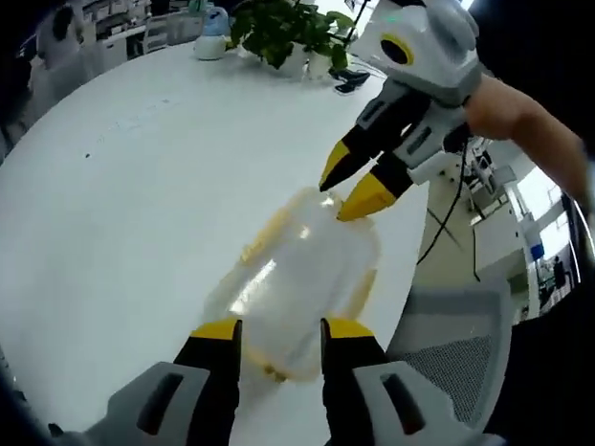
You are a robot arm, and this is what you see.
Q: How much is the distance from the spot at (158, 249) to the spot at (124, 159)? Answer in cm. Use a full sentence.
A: The actual distance between the spot at (158, 249) and the spot at (124, 159) is close to 18.5 cm.
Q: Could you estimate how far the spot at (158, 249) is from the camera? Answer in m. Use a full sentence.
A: From the lens, the spot at (158, 249) is about 0.196 m away.
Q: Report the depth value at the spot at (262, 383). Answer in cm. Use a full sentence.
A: The camera is separated from the spot at (262, 383) by 16.3 cm.
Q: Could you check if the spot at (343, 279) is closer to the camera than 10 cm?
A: No.
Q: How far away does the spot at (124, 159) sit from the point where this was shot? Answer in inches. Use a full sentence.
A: The spot at (124, 159) appears at a camera distance of 9.1 in.
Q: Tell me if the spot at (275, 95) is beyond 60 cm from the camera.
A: No.
